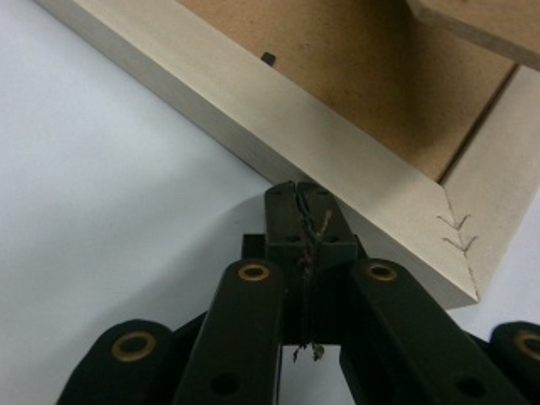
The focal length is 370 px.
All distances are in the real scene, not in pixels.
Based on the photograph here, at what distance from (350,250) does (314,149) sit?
0.048 metres

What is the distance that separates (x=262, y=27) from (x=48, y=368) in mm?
162

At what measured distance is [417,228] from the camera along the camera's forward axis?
0.114 m

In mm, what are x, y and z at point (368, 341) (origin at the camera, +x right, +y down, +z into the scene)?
(18, 26, 68)

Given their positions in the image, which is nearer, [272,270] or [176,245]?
[272,270]

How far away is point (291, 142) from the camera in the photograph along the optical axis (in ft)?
0.385

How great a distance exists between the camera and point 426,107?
0.180 m

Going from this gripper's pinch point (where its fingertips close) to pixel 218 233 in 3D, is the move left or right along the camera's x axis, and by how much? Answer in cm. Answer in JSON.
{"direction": "left", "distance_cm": 2.7}

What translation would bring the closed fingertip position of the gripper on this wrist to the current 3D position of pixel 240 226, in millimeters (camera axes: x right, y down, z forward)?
(-19, 3, 26)

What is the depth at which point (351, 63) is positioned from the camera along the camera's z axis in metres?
0.179

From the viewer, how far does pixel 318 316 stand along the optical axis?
80 millimetres

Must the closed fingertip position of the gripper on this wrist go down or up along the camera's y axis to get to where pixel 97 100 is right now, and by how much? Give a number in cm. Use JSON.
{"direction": "up", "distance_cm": 4.8}

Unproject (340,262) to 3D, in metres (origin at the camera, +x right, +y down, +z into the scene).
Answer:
(0.015, 0.013, 0.079)

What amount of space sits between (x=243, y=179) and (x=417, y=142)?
0.087 metres

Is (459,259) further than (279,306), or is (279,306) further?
(459,259)

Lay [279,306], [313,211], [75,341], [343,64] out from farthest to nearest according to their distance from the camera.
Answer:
[343,64], [75,341], [313,211], [279,306]

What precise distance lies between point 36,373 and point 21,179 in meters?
0.067

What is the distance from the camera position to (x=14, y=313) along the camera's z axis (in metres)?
0.114

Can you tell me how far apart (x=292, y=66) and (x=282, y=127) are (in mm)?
61

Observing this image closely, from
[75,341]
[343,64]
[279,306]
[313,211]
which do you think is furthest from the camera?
[343,64]

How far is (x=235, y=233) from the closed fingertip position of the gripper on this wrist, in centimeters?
3.3

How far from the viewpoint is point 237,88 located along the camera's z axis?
0.128 metres

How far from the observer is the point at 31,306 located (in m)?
0.116

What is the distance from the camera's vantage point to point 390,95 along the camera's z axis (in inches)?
7.01

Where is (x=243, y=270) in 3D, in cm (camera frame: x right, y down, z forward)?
(-0.5, 1.4, 7.3)

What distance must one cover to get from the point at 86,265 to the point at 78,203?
23mm
